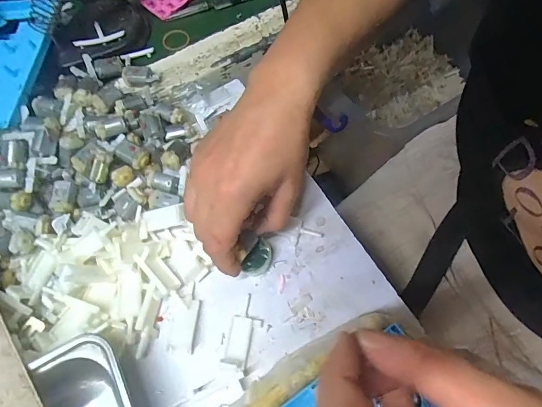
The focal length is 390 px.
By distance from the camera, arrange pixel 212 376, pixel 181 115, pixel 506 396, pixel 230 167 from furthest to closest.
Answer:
pixel 181 115
pixel 212 376
pixel 230 167
pixel 506 396

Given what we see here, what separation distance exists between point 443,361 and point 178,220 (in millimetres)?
236

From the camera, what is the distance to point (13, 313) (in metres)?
0.305

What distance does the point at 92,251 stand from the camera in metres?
0.311

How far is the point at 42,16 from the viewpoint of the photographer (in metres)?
0.436

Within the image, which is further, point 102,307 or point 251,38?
point 251,38

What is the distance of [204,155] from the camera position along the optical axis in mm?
273

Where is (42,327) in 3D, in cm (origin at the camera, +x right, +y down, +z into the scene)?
(-18.0, 9.7, 30.7)

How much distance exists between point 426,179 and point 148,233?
28.0cm

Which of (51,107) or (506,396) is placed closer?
(506,396)

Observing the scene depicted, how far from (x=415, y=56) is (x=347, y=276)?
0.877 m

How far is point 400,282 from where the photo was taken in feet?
1.240

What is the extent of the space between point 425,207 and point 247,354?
0.228 meters

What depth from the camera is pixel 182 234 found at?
0.330m

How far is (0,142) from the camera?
1.147 feet

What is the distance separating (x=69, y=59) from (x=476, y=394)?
456 millimetres

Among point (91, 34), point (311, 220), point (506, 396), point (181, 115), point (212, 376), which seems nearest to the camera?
point (506, 396)

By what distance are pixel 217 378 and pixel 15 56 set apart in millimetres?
377

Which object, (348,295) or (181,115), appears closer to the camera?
(348,295)

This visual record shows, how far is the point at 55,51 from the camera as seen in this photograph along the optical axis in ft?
1.339

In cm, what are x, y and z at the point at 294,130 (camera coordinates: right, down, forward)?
(1.6, -5.0, 26.7)

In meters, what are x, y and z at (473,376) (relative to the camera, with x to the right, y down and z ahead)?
(0.078, 0.066, 0.149)

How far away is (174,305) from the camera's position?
1.035ft
